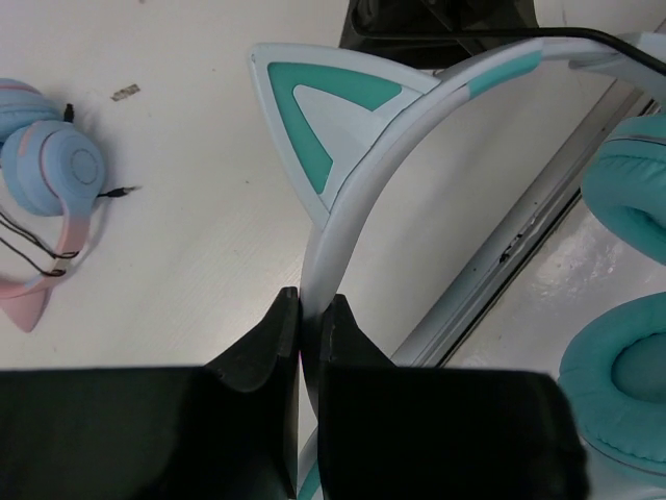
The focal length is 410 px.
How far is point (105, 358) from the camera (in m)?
0.417
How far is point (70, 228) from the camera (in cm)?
38.0
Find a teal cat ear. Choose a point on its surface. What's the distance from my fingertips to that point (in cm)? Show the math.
Where the fingertips would meet: at (316, 299), depth ≈ 14.9 cm
Teal cat ear: at (329, 99), depth ≈ 11.5 cm
Forward = object depth - fingertip depth = 11.5 - 14.9 = -3.4 cm
Right of the fingertips ≈ 0.5 cm
Down from the fingertips ≈ -6.0 cm
Distance = sqrt(forward^2 + right^2 + down^2) = sqrt((-3.4)^2 + 0.5^2 + (-6.0)^2) = 6.9 cm
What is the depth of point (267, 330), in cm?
10.1
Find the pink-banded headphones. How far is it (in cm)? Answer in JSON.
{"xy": [54, 171], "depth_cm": 35.5}
